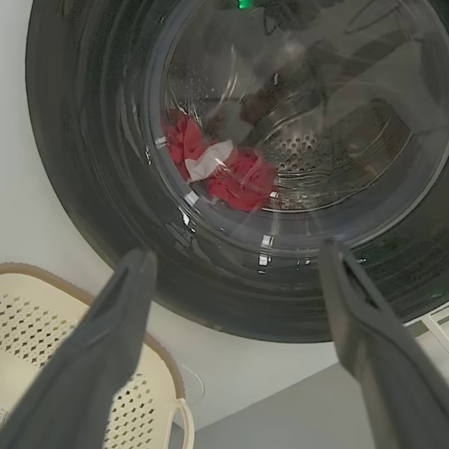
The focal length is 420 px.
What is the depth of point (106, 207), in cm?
40.4
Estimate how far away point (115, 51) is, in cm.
35.5
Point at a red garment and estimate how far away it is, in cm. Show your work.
Position in the image: (243, 181)
Endpoints: (227, 203), (265, 160)
Span in pixels = sqrt((265 - 227)^2 + (203 - 160)^2) = 57 px
Physical span ≈ 6.8 cm
Distance = focal length * physical span / span in pixels = 420 * 6.8 / 57 = 50.1 cm
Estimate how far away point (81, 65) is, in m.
0.353
